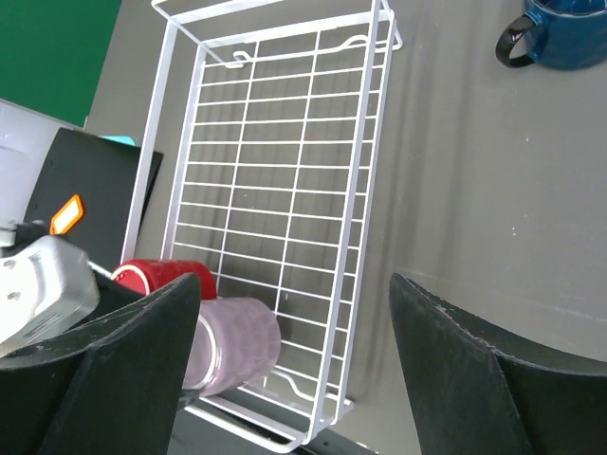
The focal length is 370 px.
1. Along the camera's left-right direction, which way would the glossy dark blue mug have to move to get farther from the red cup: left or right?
Right.
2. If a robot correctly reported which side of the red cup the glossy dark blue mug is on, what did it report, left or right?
Right.
